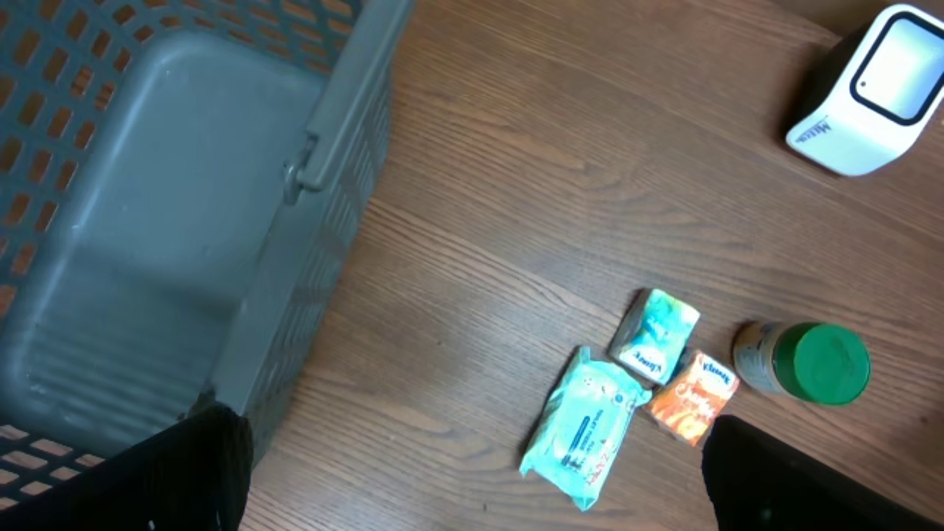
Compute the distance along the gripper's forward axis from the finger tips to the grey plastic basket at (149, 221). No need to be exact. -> 12 in
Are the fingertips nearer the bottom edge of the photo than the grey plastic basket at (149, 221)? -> yes
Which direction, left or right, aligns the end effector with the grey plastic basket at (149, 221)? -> left
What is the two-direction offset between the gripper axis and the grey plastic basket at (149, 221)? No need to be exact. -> 11 in left, then 3 in down
